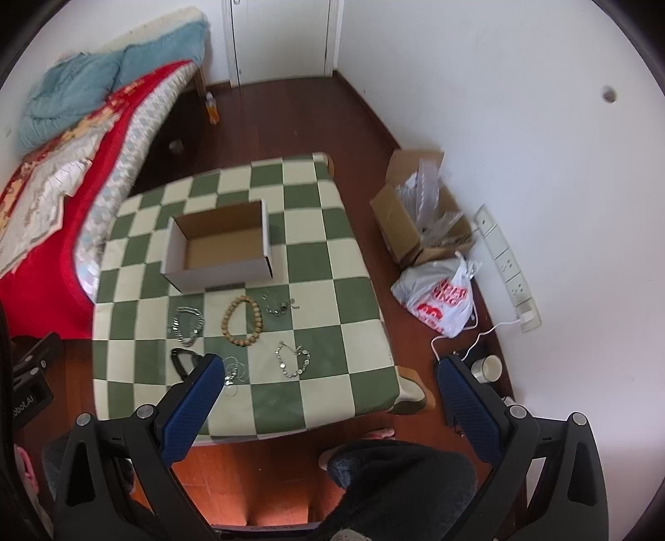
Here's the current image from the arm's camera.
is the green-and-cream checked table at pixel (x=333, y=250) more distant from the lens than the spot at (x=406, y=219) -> nope
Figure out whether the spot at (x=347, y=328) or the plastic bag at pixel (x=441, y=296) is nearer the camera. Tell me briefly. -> Should be the spot at (x=347, y=328).
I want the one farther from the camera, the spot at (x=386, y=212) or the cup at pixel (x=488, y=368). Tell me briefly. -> The spot at (x=386, y=212) is further away.
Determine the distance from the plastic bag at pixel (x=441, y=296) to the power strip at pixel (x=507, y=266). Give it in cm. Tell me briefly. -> Just about 25.9 centimetres.
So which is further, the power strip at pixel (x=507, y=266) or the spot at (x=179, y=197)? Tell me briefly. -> The power strip at pixel (x=507, y=266), I'd say.
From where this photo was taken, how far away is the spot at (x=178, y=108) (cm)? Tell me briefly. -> 148.6 centimetres.
